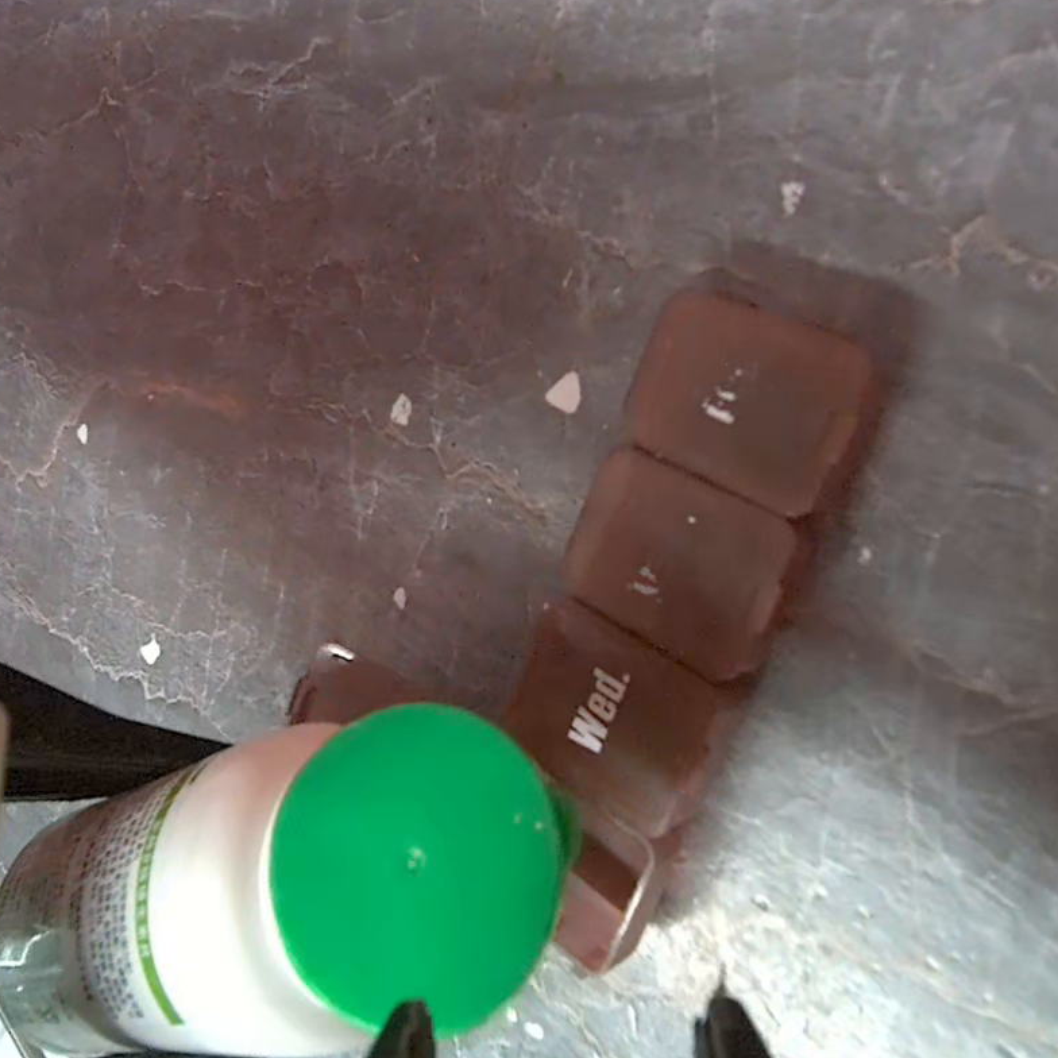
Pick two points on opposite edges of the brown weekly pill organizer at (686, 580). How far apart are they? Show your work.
Physical size ≈ 3.9 cm
Edge pixels: (565, 578), (760, 667)
Size in the image = √((760 − 565)² + (667 − 578)²) = 214 px
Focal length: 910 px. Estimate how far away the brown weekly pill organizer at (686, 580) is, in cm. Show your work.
Distance from the camera = focal length × physical size ÷ size in the image = 910 × 3.9 ÷ 214 = 16.6 cm
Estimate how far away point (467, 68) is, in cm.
22.4
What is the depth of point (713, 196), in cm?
18.6
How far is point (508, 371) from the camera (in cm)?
21.1
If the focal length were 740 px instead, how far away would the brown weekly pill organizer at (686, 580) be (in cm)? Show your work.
Distance from the camera = focal length × physical size ÷ size in the image = 740 × 3.9 ÷ 214 = 13.5 cm
